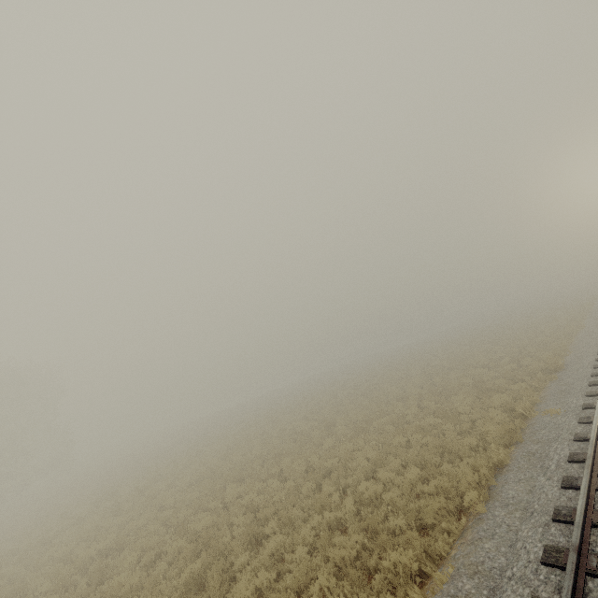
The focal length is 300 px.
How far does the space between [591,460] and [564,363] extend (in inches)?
409

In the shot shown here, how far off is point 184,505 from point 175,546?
13.5 ft

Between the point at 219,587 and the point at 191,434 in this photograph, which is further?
the point at 191,434

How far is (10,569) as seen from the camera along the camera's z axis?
14.1 meters

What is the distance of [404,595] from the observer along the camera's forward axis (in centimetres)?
550

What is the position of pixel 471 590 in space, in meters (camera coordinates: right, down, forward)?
(2.81, 4.75, 4.88)

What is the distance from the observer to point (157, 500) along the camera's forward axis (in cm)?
1560

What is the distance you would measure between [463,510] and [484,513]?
45.7 inches

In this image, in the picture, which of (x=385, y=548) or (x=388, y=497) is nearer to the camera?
(x=385, y=548)

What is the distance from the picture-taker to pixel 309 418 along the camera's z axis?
2270 centimetres

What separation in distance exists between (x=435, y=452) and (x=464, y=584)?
222 inches

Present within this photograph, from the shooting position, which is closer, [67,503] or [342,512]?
[342,512]

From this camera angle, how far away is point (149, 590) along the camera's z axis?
8.01 meters

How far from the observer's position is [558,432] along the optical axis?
336 inches

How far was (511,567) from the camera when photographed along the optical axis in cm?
494

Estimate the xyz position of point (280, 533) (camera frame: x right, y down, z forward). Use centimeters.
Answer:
(-55, 709, 905)

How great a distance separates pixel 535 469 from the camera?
731cm

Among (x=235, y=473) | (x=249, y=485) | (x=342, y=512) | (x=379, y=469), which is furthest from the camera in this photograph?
(x=235, y=473)

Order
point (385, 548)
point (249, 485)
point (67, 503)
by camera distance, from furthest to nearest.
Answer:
point (67, 503)
point (249, 485)
point (385, 548)

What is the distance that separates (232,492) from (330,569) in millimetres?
6963

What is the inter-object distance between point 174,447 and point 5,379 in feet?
68.2

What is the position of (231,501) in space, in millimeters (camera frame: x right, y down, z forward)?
(-2866, 8557, 12648)
